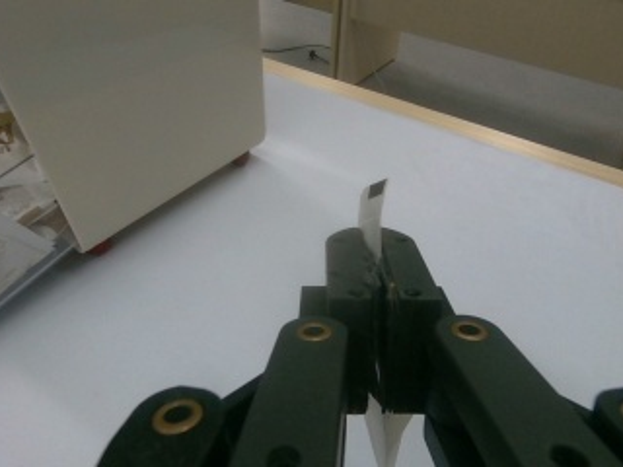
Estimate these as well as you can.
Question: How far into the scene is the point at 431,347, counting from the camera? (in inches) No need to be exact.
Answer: Looks like 3 in.

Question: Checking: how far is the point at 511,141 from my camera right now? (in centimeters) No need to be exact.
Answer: Depth: 41 cm.

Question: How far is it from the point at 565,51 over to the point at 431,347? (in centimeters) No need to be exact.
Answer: Best guess: 150 cm.

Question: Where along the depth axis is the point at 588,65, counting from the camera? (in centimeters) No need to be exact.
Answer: It's about 124 cm away.

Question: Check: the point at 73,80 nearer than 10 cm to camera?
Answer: nope

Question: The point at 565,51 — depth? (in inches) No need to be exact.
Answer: It's about 49 in away.

